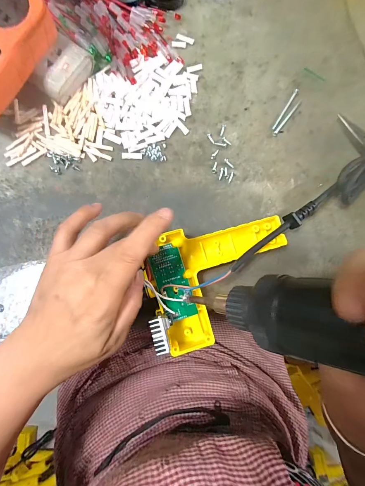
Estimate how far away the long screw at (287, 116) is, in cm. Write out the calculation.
Endpoints: (301, 100), (274, 135)
True size ≈ 5.4 cm
Size in the image = √((301 - 274)² + (135 - 100)²) = 44 px
Focal length ≈ 240 px
Depth = focal length × true size / size in the image = 240 × 5.4 / 44 = 29.5 cm
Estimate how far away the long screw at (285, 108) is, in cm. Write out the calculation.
Endpoints: (298, 88), (273, 133)
True size ≈ 6.4 cm
Size in the image = √((298 - 273)² + (133 - 88)²) = 51 px
Depth = focal length × true size / size in the image = 240 × 6.4 / 51 = 30.1 cm
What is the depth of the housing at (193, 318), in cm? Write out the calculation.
Endpoints: (157, 244), (287, 244)
True size ≈ 13.0 cm
Size in the image = 287 - 157 = 130 px
Depth = focal length × true size / size in the image = 240 × 13.0 / 130 = 24.0 cm
